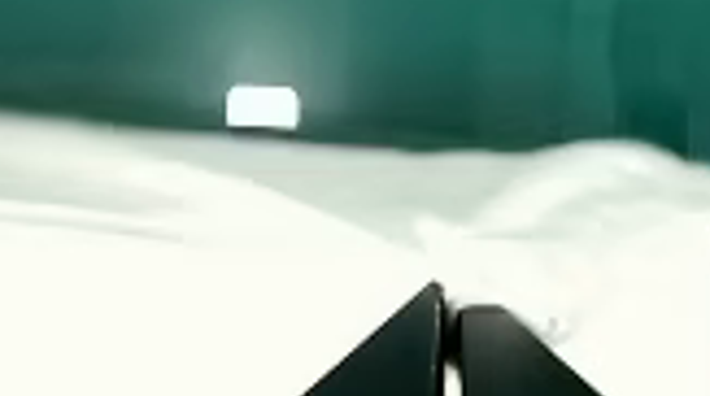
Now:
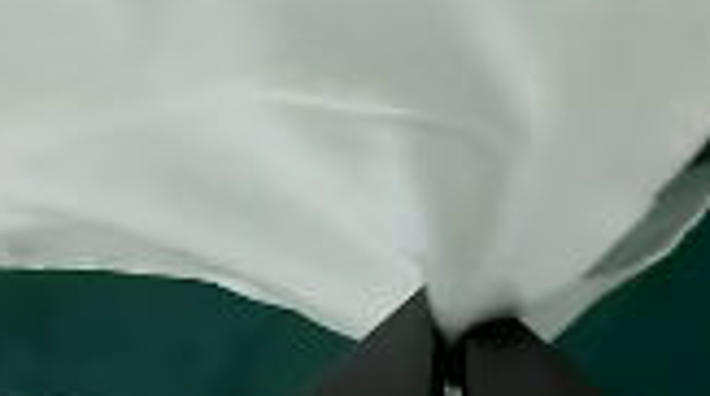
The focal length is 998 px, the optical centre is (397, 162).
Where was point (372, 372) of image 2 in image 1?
on the gripper
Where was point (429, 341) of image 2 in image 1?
on the gripper
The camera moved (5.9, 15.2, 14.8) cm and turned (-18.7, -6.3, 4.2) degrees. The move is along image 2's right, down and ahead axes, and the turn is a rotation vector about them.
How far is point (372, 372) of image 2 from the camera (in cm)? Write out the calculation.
Match in image 1: it moves with the camera, so can't triangulate
Estimated depth ≈ 12.8 cm
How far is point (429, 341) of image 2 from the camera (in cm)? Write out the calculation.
Match in image 1: it moves with the camera, so can't triangulate
Estimated depth ≈ 14.0 cm
